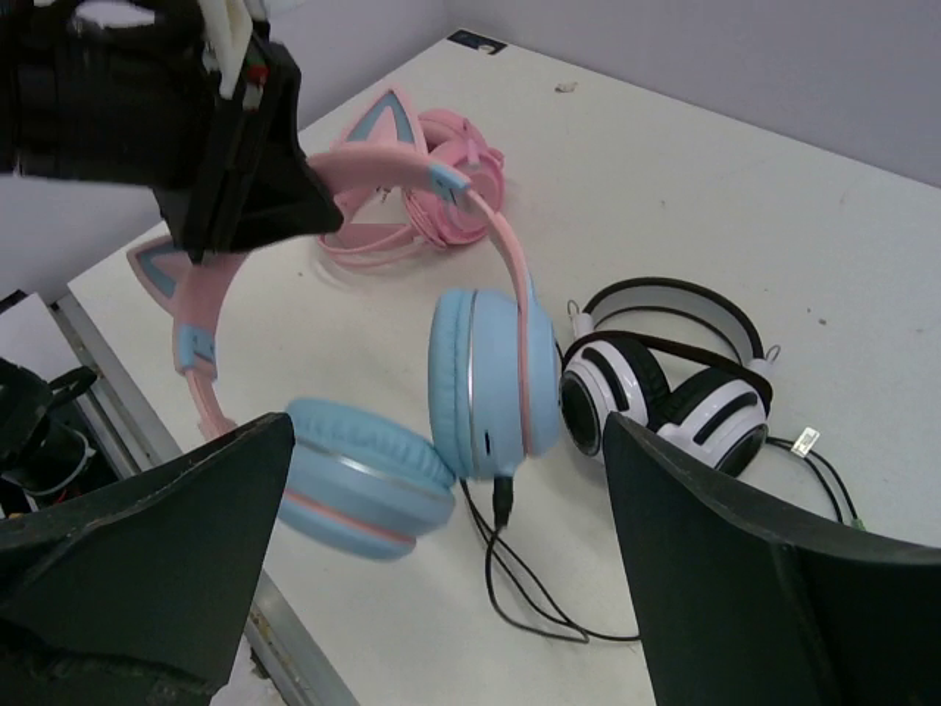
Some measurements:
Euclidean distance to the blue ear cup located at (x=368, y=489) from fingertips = 91 millimeters
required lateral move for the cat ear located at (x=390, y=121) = Left
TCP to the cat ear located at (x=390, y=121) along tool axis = 209 millimeters
